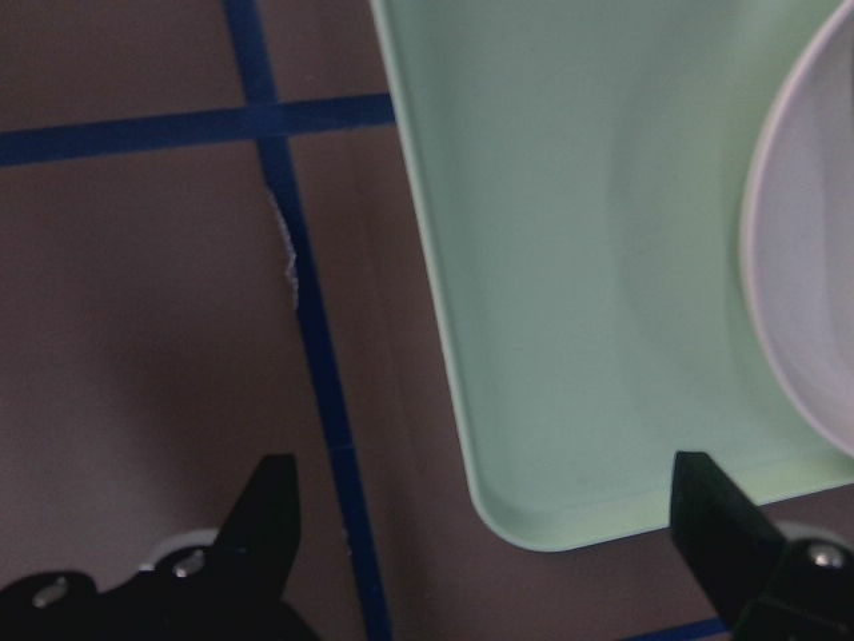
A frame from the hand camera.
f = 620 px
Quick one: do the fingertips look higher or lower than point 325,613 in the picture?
The fingertips are higher in the picture.
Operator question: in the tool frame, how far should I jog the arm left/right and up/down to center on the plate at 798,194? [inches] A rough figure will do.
The alignment correction needed for the plate at 798,194 in the gripper frame is 5 in to the right and 3 in up.
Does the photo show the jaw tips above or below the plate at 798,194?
In the photo, the jaw tips are below the plate at 798,194.
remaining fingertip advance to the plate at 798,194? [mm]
Counting only the direction the gripper points, the plate at 798,194 is ahead of the jaw tips by 87 mm.
